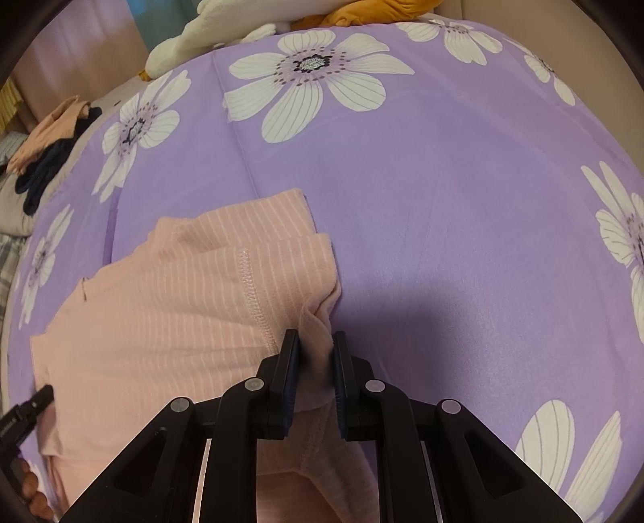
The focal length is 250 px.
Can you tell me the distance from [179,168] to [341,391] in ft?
0.807

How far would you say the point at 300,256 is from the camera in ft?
0.389

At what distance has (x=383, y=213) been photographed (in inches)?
5.46

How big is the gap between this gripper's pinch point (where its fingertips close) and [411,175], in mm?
120

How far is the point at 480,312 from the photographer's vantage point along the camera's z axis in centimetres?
10.5

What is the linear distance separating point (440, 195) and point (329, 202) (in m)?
0.070

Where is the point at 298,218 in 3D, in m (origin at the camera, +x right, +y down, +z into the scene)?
(-0.014, -0.034, 0.142)

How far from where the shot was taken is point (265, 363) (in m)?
0.092

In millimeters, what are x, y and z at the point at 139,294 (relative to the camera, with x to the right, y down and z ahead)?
(-123, 12, 135)

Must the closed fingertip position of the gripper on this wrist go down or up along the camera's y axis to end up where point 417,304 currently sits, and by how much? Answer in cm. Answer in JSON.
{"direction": "up", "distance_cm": 2.3}

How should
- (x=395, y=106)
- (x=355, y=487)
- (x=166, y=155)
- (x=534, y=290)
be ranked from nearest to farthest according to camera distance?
(x=355, y=487)
(x=534, y=290)
(x=395, y=106)
(x=166, y=155)

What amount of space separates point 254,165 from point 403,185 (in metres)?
0.117

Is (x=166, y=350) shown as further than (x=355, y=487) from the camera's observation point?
Yes

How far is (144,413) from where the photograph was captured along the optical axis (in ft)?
0.319

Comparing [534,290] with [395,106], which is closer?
[534,290]

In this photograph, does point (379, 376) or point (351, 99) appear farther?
point (351, 99)

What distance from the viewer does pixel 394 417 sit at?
0.061 m

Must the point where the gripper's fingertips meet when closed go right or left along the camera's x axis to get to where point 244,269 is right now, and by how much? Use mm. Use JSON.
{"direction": "left", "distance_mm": 39}

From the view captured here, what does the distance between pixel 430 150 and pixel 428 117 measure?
4.9 cm

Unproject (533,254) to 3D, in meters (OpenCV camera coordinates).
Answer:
(0.130, -0.013, 0.111)

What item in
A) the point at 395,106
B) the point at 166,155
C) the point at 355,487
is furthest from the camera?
the point at 166,155

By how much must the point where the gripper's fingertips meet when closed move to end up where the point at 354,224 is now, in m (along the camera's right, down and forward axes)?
(0.018, -0.066, 0.010)

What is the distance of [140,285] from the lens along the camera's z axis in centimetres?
13.8

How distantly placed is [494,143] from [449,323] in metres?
0.169

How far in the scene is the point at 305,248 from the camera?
122mm

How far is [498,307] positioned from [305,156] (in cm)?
16.4

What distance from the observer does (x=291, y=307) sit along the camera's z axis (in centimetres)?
11.1
